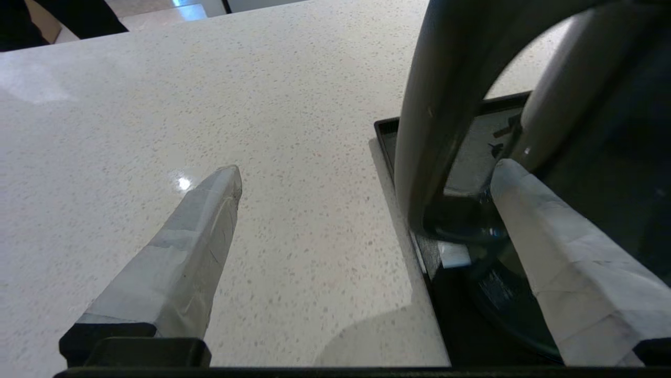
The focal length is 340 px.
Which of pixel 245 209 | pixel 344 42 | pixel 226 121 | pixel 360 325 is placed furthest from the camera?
pixel 344 42

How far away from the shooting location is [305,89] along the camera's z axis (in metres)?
0.424

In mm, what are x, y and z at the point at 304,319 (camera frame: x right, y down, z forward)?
(-28, 100, 271)

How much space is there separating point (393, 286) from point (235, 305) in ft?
0.434

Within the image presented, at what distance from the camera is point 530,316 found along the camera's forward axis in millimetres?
214

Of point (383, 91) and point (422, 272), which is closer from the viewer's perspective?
point (422, 272)

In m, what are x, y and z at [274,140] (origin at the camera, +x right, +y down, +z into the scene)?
(-0.073, -0.060, 0.381)

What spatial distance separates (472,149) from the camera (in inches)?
13.14

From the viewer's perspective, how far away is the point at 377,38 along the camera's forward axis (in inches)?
18.38

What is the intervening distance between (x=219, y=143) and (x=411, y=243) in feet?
0.787

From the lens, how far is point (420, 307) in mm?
268

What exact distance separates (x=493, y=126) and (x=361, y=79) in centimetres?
16.7

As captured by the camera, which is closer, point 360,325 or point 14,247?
point 360,325

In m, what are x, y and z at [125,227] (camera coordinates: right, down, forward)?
(-0.214, 0.033, 0.336)

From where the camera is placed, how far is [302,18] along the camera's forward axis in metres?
0.514

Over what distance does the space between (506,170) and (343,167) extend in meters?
0.235

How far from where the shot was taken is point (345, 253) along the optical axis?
0.299 meters

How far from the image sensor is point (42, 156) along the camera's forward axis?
0.403 meters

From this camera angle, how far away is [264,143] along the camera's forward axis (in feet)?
1.244

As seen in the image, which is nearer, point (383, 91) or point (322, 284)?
point (322, 284)

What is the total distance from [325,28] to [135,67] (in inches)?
11.06

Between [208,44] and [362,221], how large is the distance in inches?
14.83

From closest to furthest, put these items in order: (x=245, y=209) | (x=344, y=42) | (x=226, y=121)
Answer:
(x=245, y=209)
(x=226, y=121)
(x=344, y=42)
